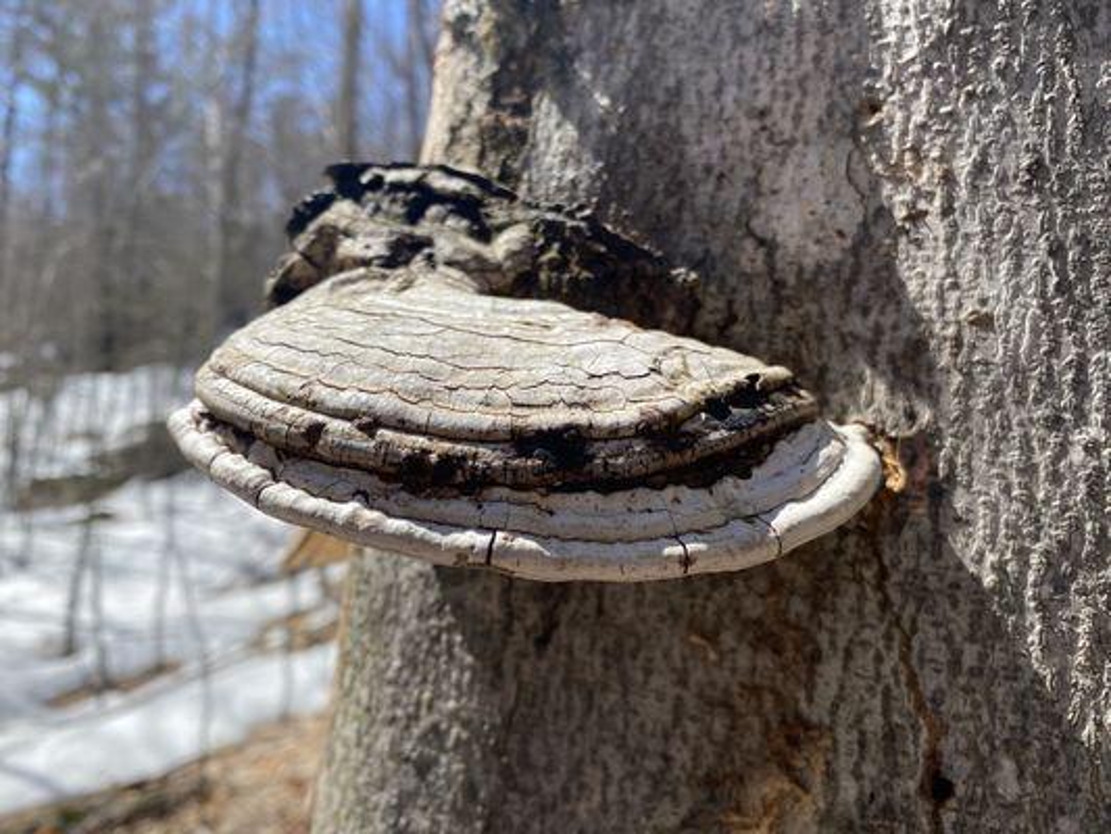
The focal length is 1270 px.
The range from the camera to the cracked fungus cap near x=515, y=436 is 0.334 m.
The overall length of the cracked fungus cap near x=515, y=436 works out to 0.185 m.
